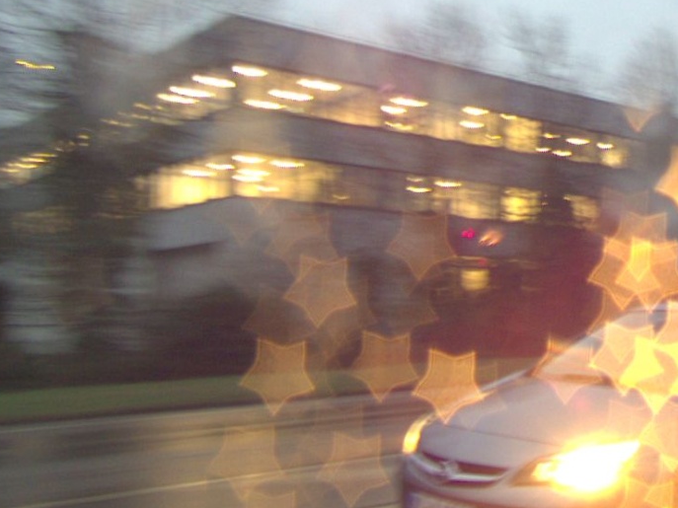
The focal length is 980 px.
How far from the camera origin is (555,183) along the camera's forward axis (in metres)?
31.9

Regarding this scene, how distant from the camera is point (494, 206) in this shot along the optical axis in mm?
27720

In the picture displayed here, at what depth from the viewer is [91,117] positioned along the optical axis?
73.4 ft

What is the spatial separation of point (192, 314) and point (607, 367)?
53.7 ft

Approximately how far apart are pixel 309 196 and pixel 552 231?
8.69m

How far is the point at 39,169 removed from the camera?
22872 mm

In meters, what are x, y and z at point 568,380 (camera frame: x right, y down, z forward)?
(1.33, 0.70, 5.50)

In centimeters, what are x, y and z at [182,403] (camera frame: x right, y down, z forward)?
(-202, 193, 1345)

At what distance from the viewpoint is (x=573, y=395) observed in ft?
17.0

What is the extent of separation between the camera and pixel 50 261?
1934 centimetres

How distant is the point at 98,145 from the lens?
22536 mm

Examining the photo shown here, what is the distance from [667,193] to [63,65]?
18766mm

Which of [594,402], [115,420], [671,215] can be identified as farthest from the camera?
[671,215]

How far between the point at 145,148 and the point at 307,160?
373cm

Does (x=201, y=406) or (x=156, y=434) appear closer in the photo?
(x=156, y=434)

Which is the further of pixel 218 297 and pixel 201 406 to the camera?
pixel 218 297

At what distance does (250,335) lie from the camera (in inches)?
833

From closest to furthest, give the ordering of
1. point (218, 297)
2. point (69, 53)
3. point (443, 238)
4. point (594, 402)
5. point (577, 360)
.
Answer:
point (594, 402), point (577, 360), point (69, 53), point (218, 297), point (443, 238)

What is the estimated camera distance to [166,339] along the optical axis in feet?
70.3

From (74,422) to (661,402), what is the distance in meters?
8.56

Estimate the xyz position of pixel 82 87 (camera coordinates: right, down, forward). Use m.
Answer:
(-5.65, -3.59, 23.44)

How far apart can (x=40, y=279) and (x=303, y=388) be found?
7212 mm

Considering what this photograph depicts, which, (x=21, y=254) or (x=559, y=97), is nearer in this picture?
(x=21, y=254)
